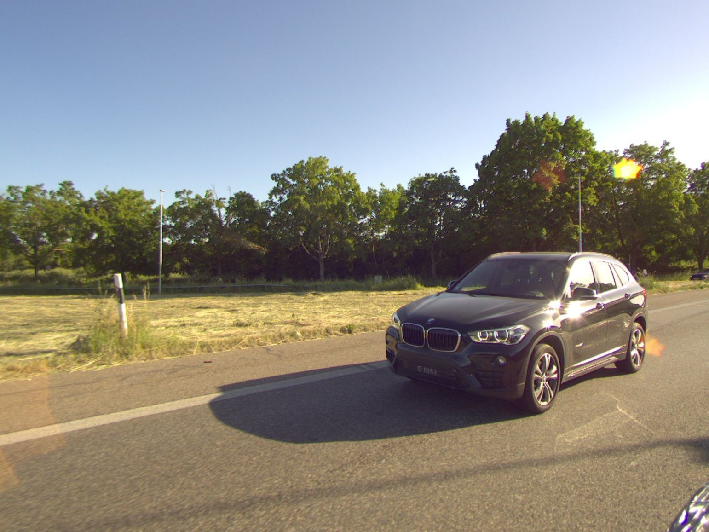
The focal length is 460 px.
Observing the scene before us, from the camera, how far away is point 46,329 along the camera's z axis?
12.2 m

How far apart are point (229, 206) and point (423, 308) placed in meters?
50.3

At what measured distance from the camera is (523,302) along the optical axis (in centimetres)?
491

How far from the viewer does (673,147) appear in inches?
1912

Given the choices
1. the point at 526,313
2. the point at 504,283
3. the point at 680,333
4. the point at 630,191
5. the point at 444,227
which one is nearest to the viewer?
the point at 526,313

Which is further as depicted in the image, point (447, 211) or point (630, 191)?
point (630, 191)

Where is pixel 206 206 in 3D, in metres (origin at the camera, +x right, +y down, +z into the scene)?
(-14.75, -5.69, 45.30)

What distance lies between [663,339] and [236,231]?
4062 cm

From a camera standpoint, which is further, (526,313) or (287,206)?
(287,206)

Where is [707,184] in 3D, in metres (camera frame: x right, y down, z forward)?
(39.25, -8.68, 51.12)

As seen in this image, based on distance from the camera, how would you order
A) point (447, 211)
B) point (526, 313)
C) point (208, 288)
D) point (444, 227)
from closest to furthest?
point (526, 313) < point (208, 288) < point (447, 211) < point (444, 227)

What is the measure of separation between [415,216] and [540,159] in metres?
13.8

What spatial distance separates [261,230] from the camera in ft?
168

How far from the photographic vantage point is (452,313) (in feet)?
16.1

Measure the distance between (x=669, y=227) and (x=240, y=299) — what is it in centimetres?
4998

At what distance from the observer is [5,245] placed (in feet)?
168

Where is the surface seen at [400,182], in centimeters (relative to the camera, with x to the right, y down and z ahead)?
(593, -1044, 5885)

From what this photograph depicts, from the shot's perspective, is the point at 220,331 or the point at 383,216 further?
the point at 383,216

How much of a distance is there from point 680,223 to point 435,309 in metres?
63.3

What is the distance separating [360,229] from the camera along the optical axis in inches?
1914

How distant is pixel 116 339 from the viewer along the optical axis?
6944 millimetres

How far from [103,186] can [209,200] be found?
1207 cm

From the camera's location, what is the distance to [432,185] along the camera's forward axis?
156 feet
